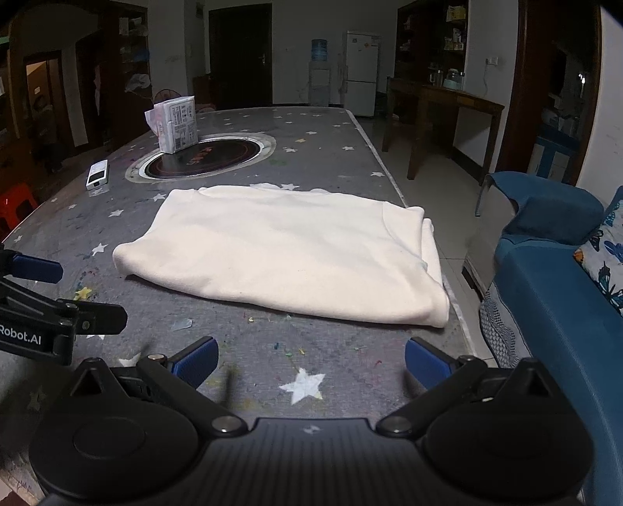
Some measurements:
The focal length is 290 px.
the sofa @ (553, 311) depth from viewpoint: 24.2 inches
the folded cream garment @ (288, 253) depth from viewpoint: 9.1 inches
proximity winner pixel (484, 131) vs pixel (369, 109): pixel (484, 131)
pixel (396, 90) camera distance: 83.9 inches
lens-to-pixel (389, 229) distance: 10.5 inches
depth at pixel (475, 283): 45.3 inches
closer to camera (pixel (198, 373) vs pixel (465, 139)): pixel (198, 373)
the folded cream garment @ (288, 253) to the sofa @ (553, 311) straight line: 32.7 inches
